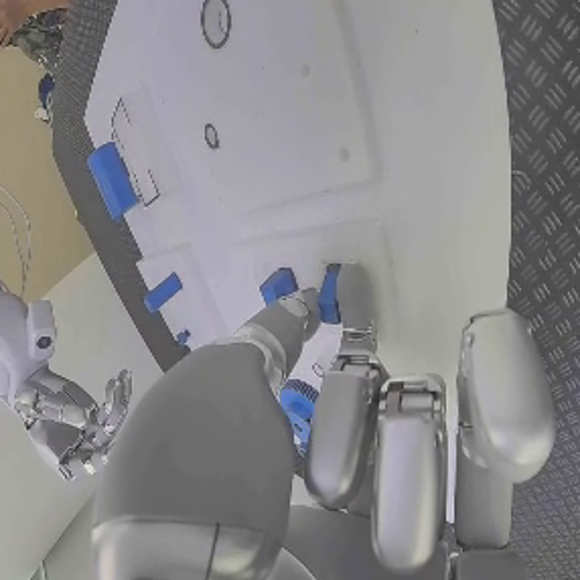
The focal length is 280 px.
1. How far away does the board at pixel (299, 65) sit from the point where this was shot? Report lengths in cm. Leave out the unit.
9.8
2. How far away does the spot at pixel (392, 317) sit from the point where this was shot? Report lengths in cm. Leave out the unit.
12.9
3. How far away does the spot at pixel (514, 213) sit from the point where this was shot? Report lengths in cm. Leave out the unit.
8.2
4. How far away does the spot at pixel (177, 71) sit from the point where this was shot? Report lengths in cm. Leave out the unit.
14.4
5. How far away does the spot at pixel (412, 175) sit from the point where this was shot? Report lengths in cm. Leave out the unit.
9.5
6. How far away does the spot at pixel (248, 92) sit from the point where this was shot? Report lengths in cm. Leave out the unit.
11.8
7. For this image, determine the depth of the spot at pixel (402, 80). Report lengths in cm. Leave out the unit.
8.3
